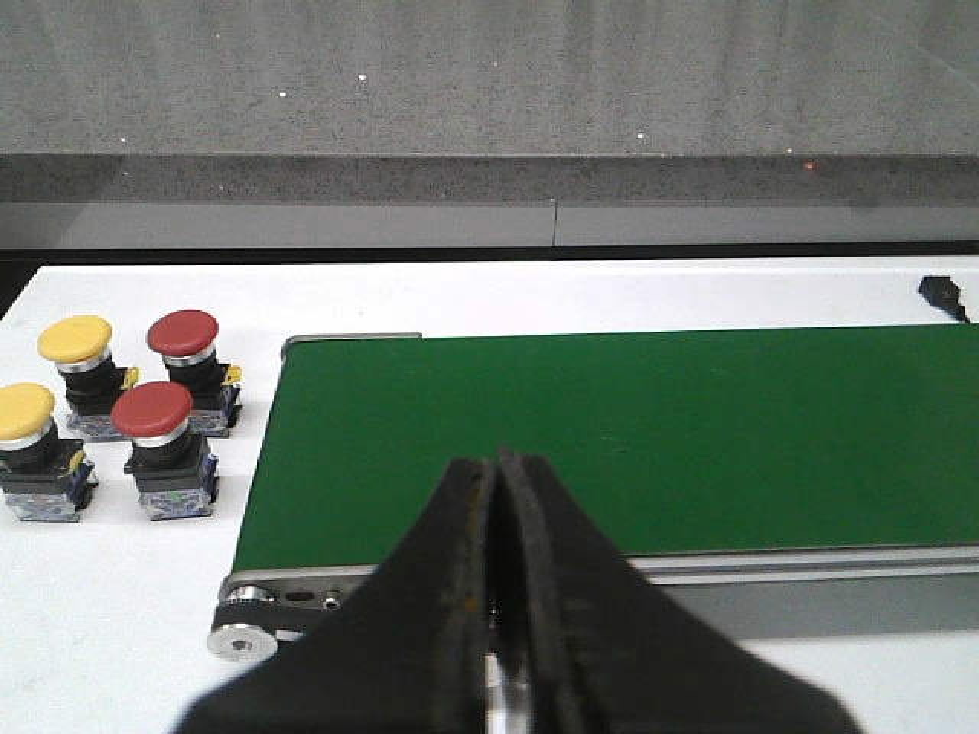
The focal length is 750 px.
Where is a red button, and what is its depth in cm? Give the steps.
Location: (185, 332)
Opposite edges: (149, 334), (216, 334)
Span in the image = 216 - 149 = 67 px
Real span ≈ 3.6 cm
Distance from the camera = focal length × real span / span in the image = 750 × 3.6 / 67 = 40.3 cm
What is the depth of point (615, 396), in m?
0.400
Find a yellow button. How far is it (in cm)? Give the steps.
Location: (80, 337)
Opposite edges: (39, 339), (107, 339)
Span in the image = 107 - 39 = 68 px
Real span ≈ 3.6 cm
Distance from the camera = focal length × real span / span in the image = 750 × 3.6 / 68 = 39.7 cm
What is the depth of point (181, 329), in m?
0.429
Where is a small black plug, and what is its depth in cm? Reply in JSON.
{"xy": [939, 291], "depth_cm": 57.1}
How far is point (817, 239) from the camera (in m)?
0.623
